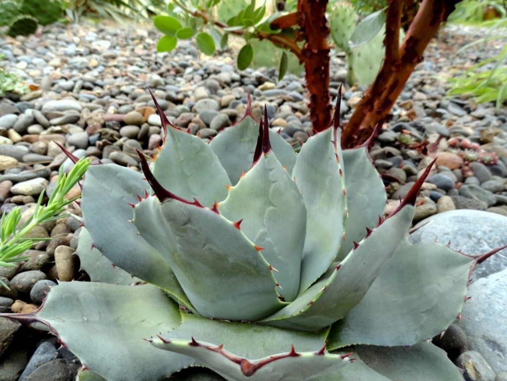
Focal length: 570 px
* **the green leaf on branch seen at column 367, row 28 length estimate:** 51 mm
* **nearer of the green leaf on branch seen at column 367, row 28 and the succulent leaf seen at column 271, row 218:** the succulent leaf
